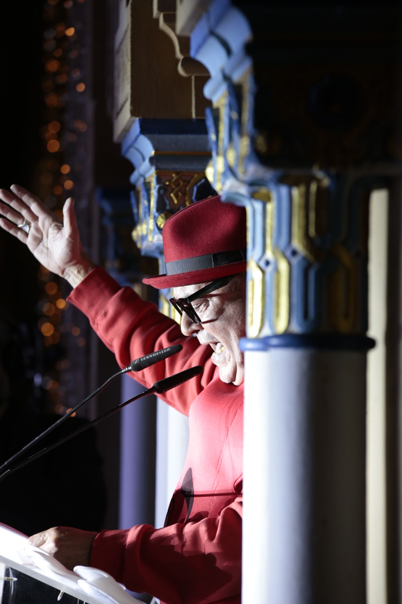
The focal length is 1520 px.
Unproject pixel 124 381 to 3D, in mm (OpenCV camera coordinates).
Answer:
(-369, 381, 7312)

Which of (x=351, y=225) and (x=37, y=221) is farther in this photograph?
(x=37, y=221)

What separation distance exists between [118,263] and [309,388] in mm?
5614

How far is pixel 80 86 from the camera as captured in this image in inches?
365

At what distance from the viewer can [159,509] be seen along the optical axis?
5.23 m

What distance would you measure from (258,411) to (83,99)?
6.88 metres

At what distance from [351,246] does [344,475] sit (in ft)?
1.06

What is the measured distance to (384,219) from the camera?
2.22m

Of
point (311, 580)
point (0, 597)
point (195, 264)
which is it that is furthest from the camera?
point (195, 264)

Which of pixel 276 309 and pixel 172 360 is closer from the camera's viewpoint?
pixel 276 309

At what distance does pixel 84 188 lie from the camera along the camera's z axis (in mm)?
9336

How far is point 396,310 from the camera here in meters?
2.19

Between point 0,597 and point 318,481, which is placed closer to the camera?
point 318,481

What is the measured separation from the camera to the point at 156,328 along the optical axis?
4.12 meters

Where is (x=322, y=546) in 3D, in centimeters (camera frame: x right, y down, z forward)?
(17, 34, 209)

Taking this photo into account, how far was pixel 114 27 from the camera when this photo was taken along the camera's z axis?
784cm

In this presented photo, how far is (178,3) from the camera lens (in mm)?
2650

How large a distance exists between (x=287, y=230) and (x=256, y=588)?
20.6 inches

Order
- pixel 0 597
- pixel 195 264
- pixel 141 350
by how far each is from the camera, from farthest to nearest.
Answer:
1. pixel 141 350
2. pixel 195 264
3. pixel 0 597

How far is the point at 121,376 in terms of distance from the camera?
785 cm

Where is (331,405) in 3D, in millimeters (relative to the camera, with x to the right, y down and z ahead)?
(181, 143, 2102)

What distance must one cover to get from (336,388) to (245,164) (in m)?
0.33

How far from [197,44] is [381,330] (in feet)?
1.77
